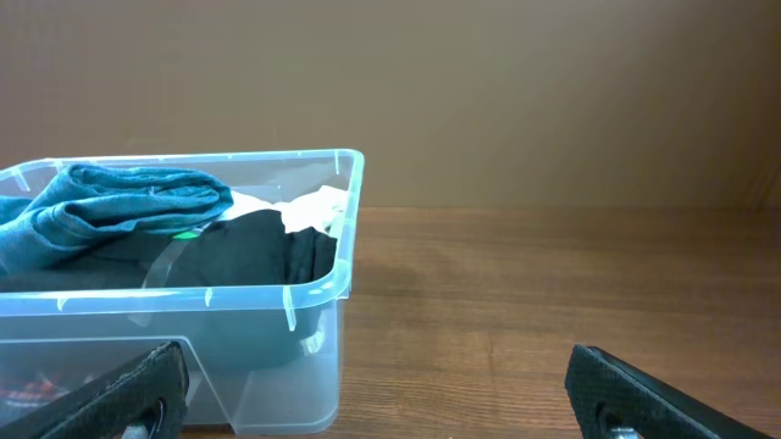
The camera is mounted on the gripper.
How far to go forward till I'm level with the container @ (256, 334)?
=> 107 mm
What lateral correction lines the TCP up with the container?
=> 76 mm to the left
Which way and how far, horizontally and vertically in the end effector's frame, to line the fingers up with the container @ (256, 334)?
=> 76 mm to the left; 85 mm down
